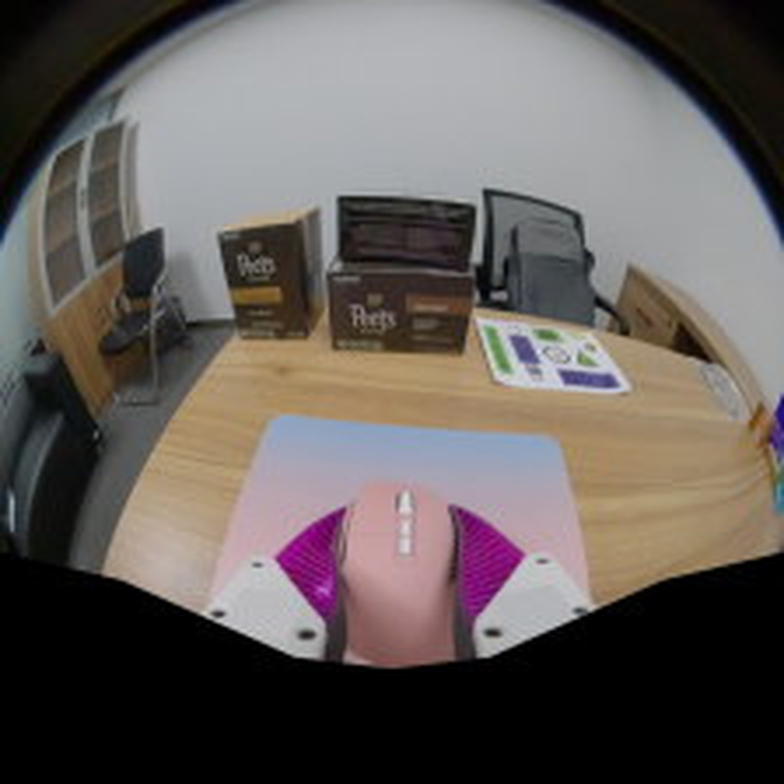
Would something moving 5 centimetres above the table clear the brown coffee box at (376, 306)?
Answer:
nope
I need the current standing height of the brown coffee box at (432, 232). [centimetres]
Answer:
about 16.6 centimetres
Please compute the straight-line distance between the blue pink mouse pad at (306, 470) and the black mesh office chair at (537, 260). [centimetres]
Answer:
about 96.2 centimetres
